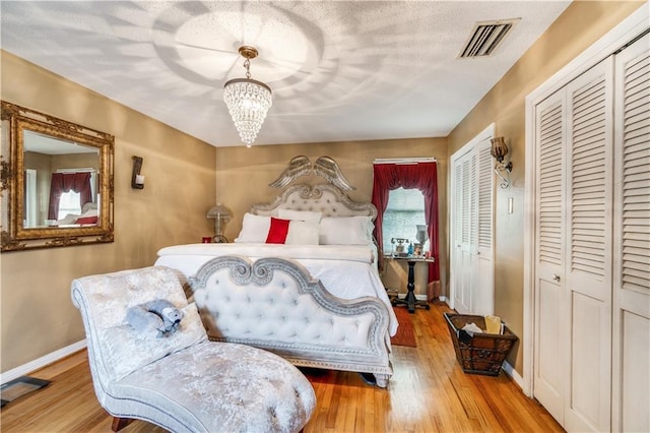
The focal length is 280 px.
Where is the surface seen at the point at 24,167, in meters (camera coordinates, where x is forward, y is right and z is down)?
(2.21, -2.38, -0.39)

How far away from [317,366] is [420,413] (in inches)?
29.3

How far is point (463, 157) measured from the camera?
135 inches

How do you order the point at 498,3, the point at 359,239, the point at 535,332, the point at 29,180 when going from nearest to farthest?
the point at 498,3, the point at 535,332, the point at 29,180, the point at 359,239

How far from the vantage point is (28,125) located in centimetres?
223

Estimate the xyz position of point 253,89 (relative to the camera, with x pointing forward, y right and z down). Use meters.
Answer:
(1.98, -0.51, -0.89)

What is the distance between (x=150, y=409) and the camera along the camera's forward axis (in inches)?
53.3

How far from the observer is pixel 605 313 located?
1.35 m

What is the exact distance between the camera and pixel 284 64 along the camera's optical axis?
2232 mm

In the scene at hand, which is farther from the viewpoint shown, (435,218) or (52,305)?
(435,218)

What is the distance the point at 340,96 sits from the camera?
282 centimetres

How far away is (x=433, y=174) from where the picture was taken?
4109mm

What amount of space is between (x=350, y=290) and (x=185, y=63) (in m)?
2.20

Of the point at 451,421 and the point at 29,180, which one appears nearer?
the point at 451,421

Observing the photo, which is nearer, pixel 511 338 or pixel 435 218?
pixel 511 338

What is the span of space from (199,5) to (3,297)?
2.53 m

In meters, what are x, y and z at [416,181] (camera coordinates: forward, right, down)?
(4.16, 1.37, -0.52)

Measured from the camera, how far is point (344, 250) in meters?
2.20

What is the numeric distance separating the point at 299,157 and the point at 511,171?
9.63ft

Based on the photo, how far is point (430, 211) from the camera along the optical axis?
4.11m

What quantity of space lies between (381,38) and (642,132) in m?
1.47

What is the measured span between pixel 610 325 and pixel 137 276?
267cm

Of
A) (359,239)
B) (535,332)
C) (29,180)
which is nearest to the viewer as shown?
(535,332)
